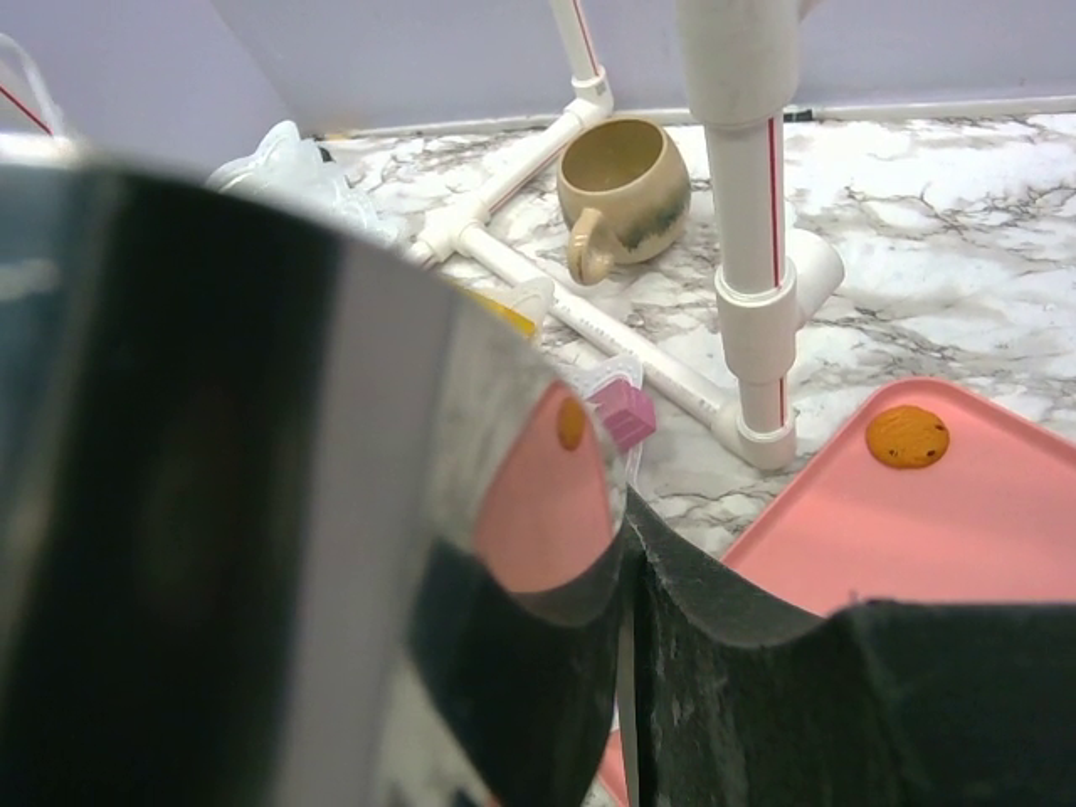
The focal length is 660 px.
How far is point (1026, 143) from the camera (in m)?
0.479
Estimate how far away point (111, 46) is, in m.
0.664
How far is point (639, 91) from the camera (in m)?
0.637
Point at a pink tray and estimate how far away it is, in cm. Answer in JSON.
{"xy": [972, 528], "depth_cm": 35.8}
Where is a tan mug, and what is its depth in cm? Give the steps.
Position in the image: (629, 160)
Endpoints: (614, 120), (635, 263)
Span in pixels = sqrt((635 - 614)^2 + (263 - 120)^2) = 145 px
Actual span ≈ 11.3 cm
Depth = focal length * actual span / span in pixels = 660 * 11.3 / 145 = 51.4 cm
